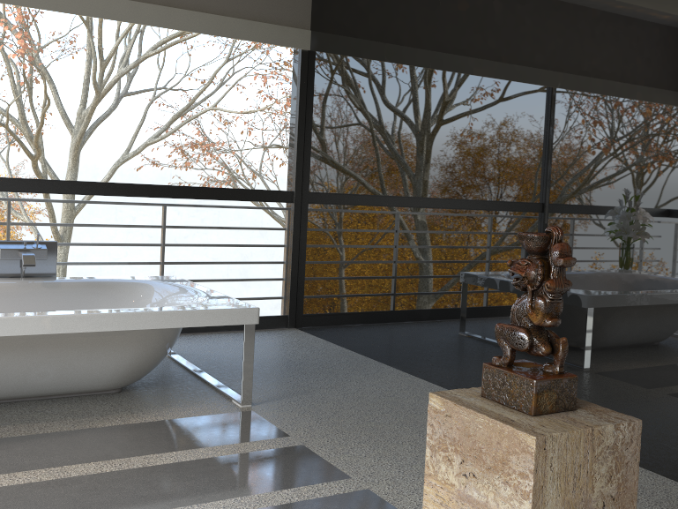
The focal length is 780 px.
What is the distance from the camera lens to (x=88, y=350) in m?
3.81

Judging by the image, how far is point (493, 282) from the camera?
418 centimetres

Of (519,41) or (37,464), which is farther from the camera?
(519,41)

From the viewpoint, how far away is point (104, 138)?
702 cm

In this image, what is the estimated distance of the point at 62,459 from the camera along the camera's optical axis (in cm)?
315

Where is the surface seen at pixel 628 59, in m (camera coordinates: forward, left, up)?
(3.40, -1.28, 0.86)

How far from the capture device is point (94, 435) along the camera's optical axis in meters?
3.45

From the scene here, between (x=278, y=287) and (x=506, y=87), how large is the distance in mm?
4538

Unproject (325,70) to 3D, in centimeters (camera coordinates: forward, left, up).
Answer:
(580, 10, 138)

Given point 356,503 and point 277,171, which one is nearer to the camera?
point 356,503

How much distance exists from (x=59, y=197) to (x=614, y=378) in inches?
199

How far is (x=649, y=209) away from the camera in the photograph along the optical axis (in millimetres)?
3307

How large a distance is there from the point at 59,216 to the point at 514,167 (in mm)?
4318

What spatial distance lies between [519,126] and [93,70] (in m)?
14.4

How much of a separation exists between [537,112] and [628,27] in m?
0.63

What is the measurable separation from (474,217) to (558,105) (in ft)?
2.69

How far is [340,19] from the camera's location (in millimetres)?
5607

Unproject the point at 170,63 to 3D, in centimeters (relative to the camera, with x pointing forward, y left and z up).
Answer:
(751, 162, 184)

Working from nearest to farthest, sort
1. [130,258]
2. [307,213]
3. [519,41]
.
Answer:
[519,41]
[307,213]
[130,258]

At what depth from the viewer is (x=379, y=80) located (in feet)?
16.9

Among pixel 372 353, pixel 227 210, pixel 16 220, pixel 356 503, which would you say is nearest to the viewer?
pixel 356 503

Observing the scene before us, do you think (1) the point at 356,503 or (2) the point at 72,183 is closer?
(1) the point at 356,503

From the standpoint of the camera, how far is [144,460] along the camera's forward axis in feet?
10.4
